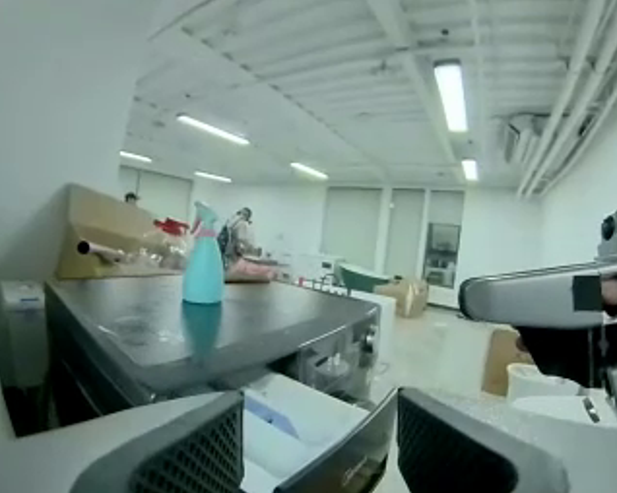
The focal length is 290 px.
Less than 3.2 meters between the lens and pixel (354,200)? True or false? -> false
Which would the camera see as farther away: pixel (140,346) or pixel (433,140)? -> pixel (433,140)
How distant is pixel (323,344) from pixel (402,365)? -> 2.88 meters
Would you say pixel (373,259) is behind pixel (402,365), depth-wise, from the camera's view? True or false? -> true
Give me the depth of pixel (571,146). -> 2.56 meters
